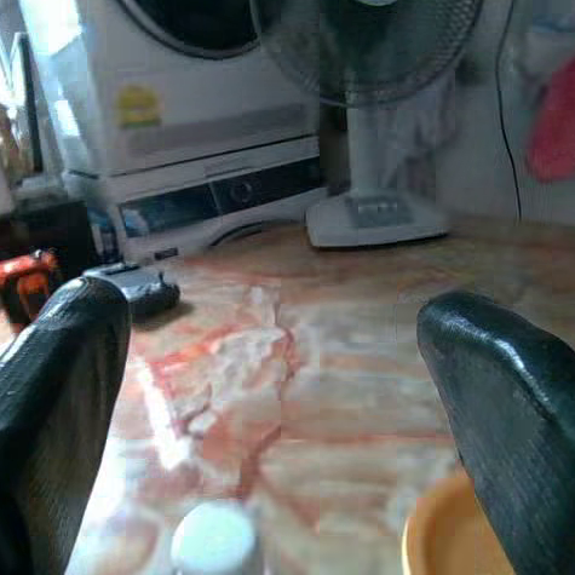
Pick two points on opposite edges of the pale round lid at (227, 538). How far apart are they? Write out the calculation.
Real span ≈ 2.8 cm
Endpoints: (174, 538), (257, 538)
Span in pixels = 257 − 174 = 83 px
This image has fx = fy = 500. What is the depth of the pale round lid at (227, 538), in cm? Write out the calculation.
Depth = focal length × real span / span in pixels = 500 × 2.8 / 83 = 16.9 cm
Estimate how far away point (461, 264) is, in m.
0.718
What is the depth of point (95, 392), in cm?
8.0
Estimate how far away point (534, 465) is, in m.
0.065
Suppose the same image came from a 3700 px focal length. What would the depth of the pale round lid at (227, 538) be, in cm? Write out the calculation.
Depth = focal length × real span / span in pixels = 3700 × 2.8 / 83 = 124.8 cm
